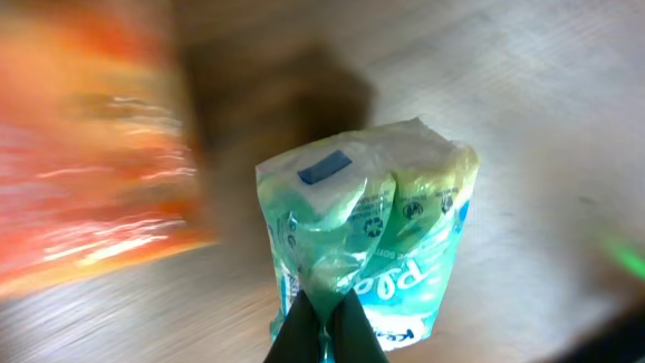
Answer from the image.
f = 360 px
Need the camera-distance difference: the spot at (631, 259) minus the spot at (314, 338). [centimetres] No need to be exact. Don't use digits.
sixteen centimetres

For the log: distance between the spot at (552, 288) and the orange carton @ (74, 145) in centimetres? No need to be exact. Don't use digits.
twenty-five centimetres

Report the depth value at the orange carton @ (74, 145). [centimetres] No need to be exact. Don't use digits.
six centimetres

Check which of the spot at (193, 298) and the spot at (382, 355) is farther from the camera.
the spot at (193, 298)

